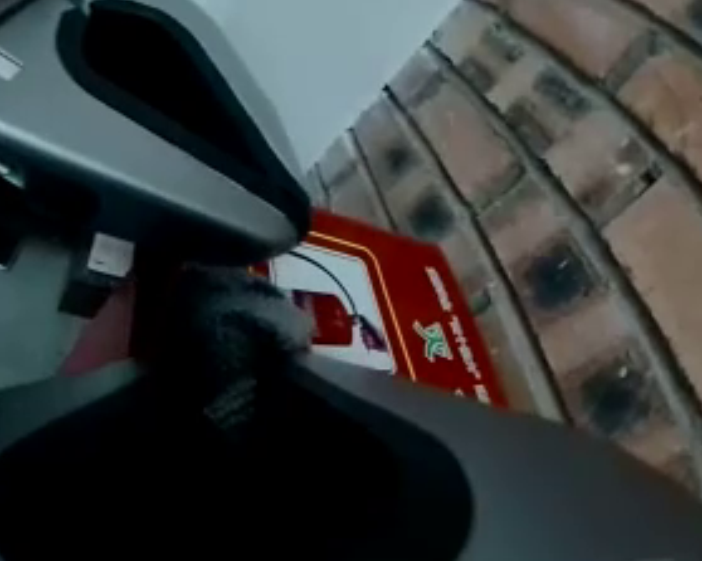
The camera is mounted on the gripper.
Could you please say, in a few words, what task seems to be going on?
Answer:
Possibly handling a dark, fuzzy object
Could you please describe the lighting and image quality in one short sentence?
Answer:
The image is dim and somewhat blurry, with deep shadows in the lower part.
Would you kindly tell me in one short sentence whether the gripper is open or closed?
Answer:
The gripper looks partly open, with a dark, fuzzy object visible between its jaws.
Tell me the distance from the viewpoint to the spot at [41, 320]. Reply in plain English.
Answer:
The estimated depth of the spot at [41, 320] from the camera is 544 mm.
